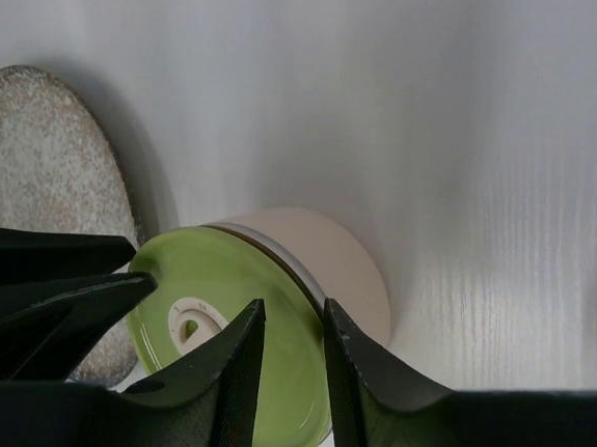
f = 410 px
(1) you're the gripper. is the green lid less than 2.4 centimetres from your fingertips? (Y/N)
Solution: N
